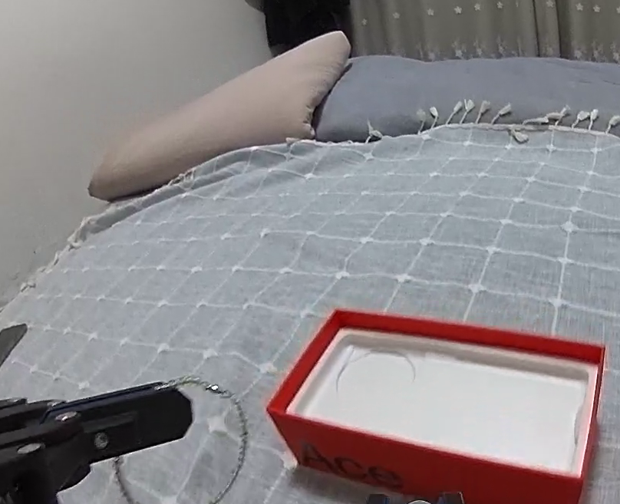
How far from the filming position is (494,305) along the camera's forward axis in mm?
368

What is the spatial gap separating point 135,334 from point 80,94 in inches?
53.80

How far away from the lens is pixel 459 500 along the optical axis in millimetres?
97

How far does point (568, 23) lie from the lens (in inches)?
71.80

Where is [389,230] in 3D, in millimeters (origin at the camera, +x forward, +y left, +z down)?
(535, -89, -25)

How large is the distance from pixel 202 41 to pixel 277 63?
1096mm

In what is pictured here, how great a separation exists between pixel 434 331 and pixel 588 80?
0.94 meters

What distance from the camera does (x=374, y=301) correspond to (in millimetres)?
417

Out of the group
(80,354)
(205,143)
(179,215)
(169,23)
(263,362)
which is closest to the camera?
(263,362)

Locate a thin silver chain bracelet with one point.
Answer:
(231, 453)

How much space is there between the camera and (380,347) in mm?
303

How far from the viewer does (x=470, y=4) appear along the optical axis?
80.00 inches

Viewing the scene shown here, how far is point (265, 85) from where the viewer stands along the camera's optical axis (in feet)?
3.39

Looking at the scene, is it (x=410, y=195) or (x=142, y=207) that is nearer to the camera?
(x=410, y=195)

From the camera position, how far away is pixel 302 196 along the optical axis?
0.71 meters

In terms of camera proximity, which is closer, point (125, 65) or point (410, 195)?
point (410, 195)

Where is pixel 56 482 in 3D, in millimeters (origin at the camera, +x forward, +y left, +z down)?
(101, 70, 52)

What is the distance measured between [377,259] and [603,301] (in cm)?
22.5
